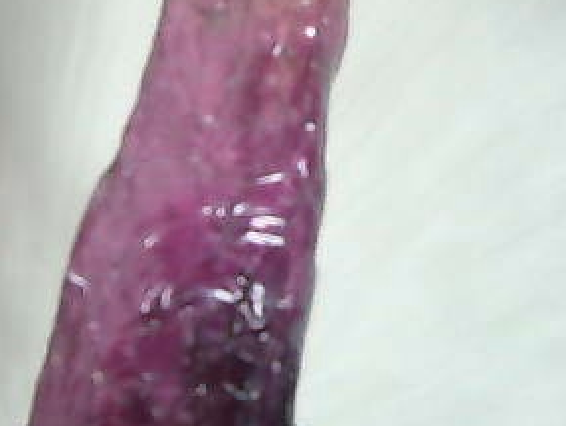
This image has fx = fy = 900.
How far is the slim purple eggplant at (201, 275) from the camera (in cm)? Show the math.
Actual size ~ 2.8 cm
Opposite edges: (69, 262), (311, 286)
Size in pixels = sqrt((311 - 69)**2 + (286 - 262)**2) = 243 px
Distance = focal length * actual size / size in pixels = 900 * 2.8 / 243 = 10.4 cm
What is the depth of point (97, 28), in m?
0.251
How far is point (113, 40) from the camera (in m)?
0.251
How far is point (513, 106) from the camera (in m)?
0.260
